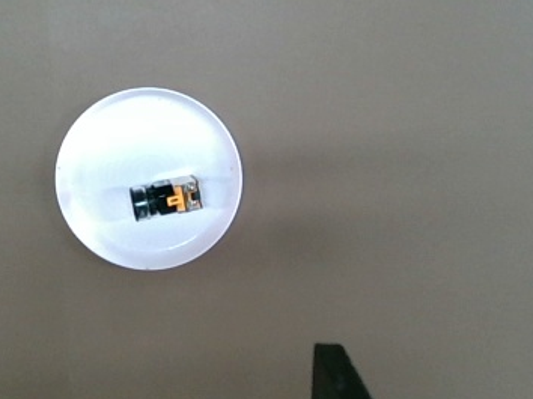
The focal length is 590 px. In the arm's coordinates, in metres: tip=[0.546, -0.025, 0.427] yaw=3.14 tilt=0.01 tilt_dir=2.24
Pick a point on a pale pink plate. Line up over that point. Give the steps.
Pale pink plate: at (106, 151)
Going straight down, the gripper lands at: (168, 152)
Offset right in the image ≈ -0.063 m
Offset up in the image ≈ 0.002 m
Image right, in the arm's axes = (cos(yaw), sin(yaw)) = (cos(3.14), sin(3.14)) = (-1.000, 0.002)
Image up, in the arm's axes = (-sin(yaw), cos(yaw)) = (-0.002, -1.000)
Move = offset right × image right + offset up × image up = -0.063 × (-1.000, 0.002) + 0.002 × (-0.002, -1.000) = (0.063, -0.002) m
Target = tip + move = (0.546, -0.025) + (0.063, -0.002) = (0.609, -0.027) m
Length of the move = √(0.063² + (-0.002)²) = 0.063 m
Lined up already (within 0.02 m)? 0.063 ≥ 0.02, so no
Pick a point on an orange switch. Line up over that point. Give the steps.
Orange switch: at (164, 196)
Going straight down, the gripper lands at: (168, 152)
Offset right in the image ≈ -0.004 m
Offset up in the image ≈ -0.039 m
Image right, in the arm's axes = (cos(yaw), sin(yaw)) = (cos(3.14), sin(3.14)) = (-1.000, 0.002)
Image up, in the arm's axes = (-sin(yaw), cos(yaw)) = (-0.002, -1.000)
Move = offset right × image right + offset up × image up = -0.004 × (-1.000, 0.002) + (-0.039) × (-0.002, -1.000) = (0.004, 0.039) m
Target = tip + move = (0.546, -0.025) + (0.004, 0.039) = (0.550, 0.014) m
Length of the move = √(0.004² + 0.039²) = 0.039 m
Lined up already (within 0.02 m)? 0.039 ≥ 0.02, so no
